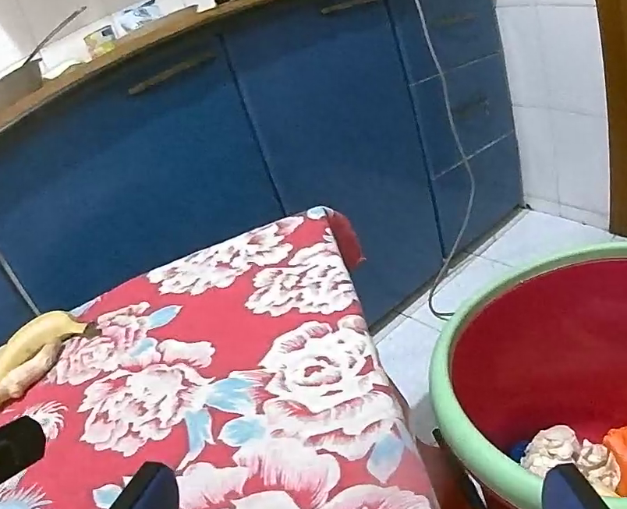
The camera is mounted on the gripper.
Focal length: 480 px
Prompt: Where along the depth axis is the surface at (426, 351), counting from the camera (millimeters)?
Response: 1039 millimeters.

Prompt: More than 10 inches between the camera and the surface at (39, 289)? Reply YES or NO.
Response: YES.

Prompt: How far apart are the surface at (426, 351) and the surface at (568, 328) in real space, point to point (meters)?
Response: 0.679 meters.

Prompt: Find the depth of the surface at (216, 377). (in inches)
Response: 13.4 inches.

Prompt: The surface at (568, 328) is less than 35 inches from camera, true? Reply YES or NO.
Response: YES.

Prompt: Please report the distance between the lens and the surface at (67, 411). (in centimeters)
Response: 36.9 centimeters.

